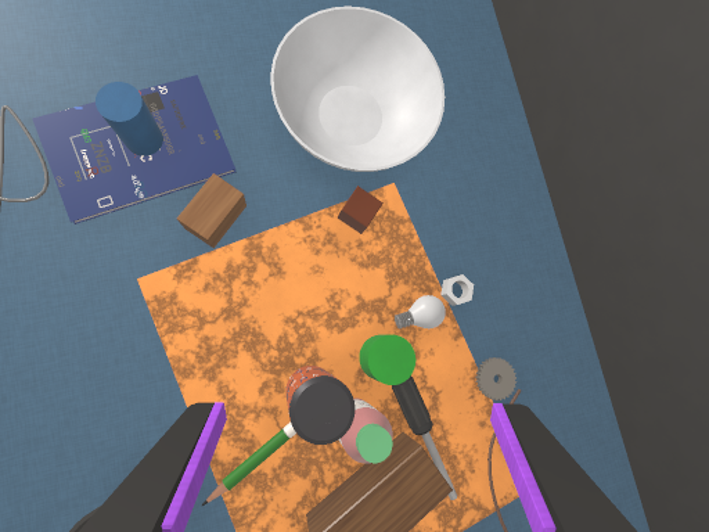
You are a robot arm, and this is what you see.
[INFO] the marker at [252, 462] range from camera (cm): 43.2
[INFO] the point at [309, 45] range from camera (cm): 48.9
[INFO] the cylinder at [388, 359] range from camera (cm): 43.8
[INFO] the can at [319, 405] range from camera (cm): 33.6
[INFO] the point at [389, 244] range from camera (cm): 50.9
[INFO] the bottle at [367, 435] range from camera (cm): 36.5
